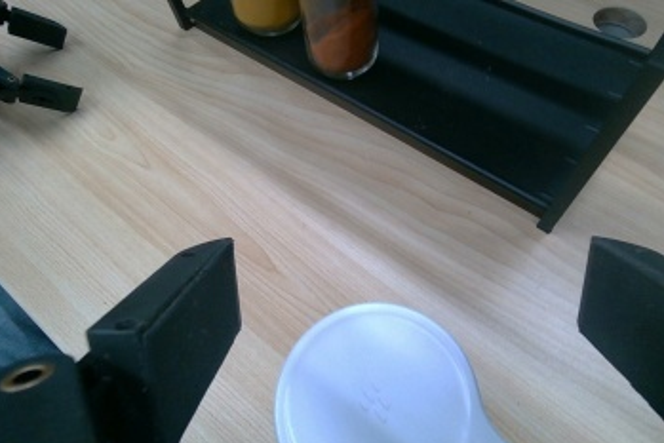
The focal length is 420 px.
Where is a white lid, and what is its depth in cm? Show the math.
Position in the image: (379, 390)
Edges: (280, 380), (474, 380)
Span in the image = 474 - 280 = 194 px
Real span ≈ 5.7 cm
Distance from the camera = focal length · real span / span in the image = 420 · 5.7 / 194 = 12.3 cm
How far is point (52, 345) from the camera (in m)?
0.271
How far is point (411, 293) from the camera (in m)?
0.270
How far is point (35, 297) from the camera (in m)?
0.275
